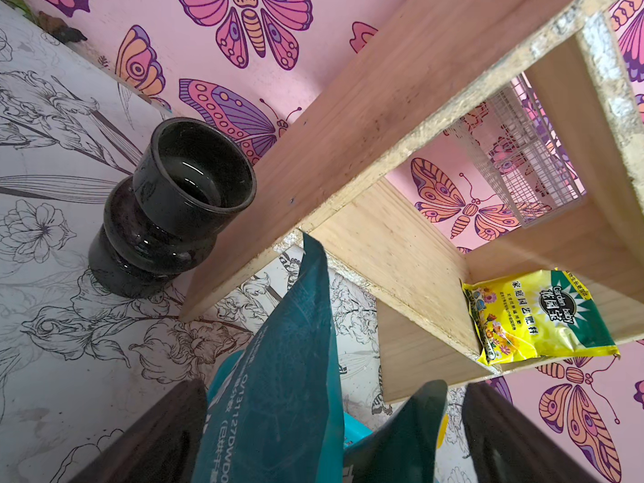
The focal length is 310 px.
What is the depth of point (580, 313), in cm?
37.9
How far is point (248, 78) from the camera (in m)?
0.490
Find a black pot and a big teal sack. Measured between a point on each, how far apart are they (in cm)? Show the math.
Black pot: pixel (164, 205), depth ≈ 23.5 cm
Big teal sack: pixel (390, 460), depth ≈ 13.8 cm
Difference in the image plane ≈ 19.4 cm
Depth difference = 23.5 − 13.8 = 9.7 cm
Straight-line distance = √(difference in the image plane² + depth difference²) = √(19.4² + 9.7²) = 21.7 cm
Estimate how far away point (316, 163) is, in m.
0.275
